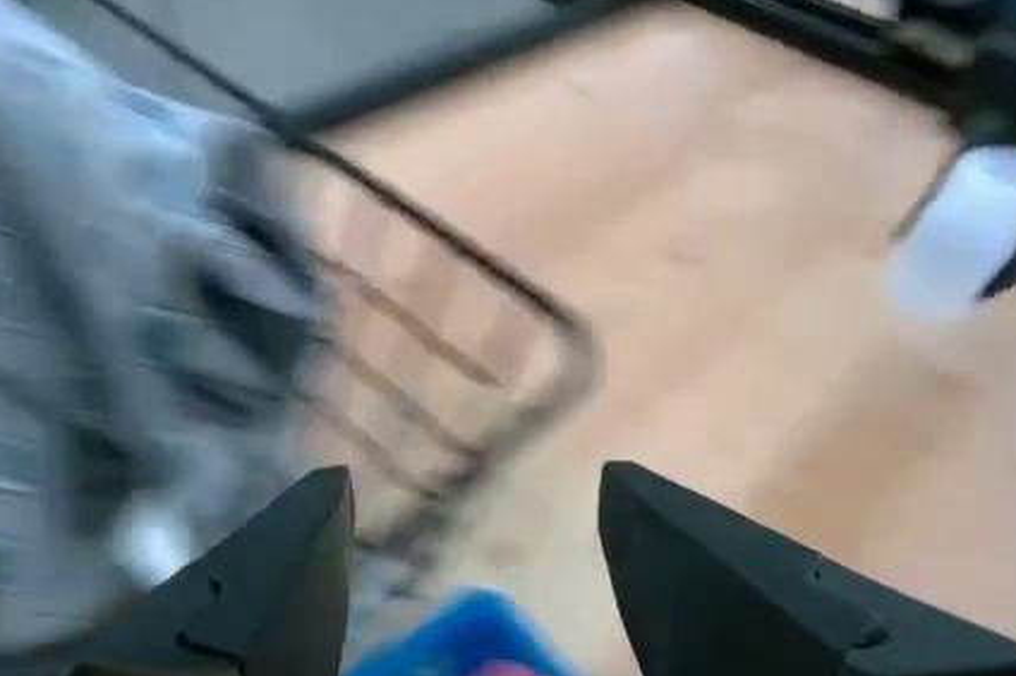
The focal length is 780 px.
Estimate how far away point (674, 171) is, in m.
0.482
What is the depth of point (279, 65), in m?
2.267
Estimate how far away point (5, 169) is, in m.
0.224
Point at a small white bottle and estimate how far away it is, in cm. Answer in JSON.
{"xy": [988, 209], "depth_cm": 27.9}
